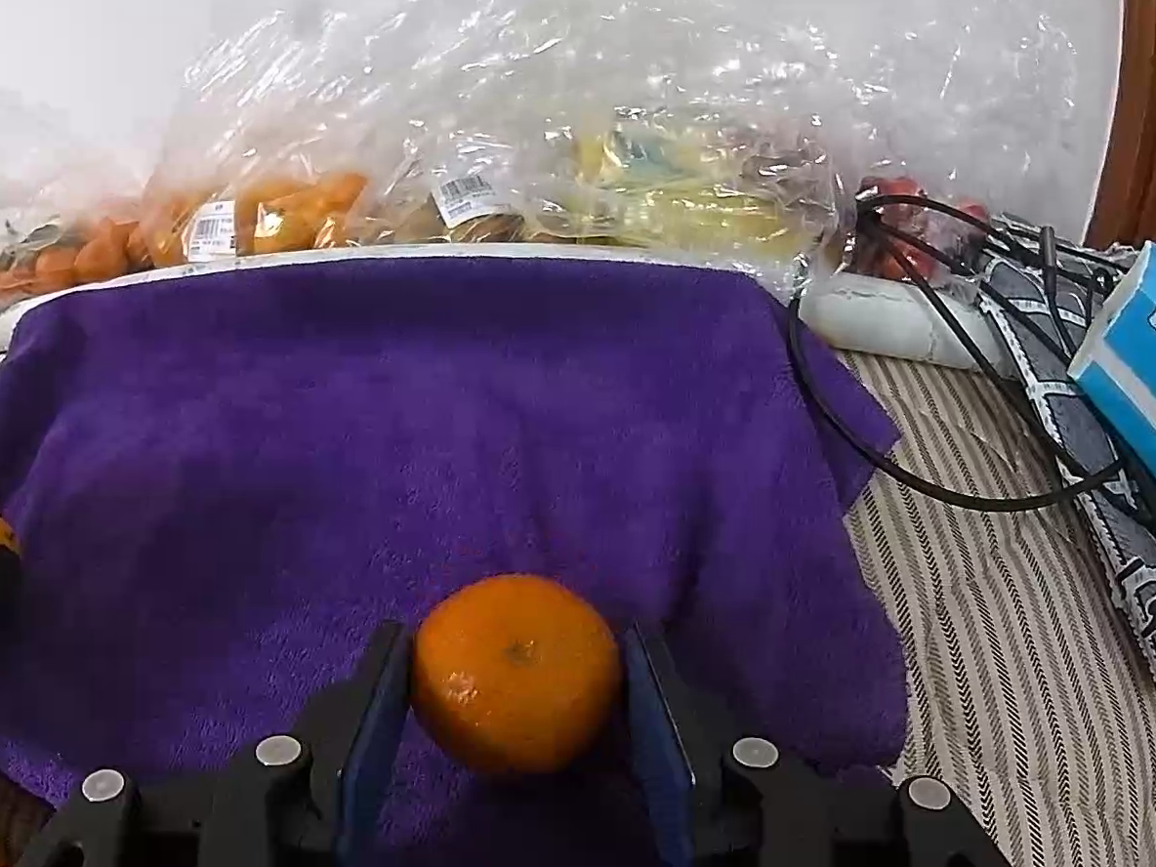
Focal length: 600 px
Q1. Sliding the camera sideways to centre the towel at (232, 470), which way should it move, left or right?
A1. left

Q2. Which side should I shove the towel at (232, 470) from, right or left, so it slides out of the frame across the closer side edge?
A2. right

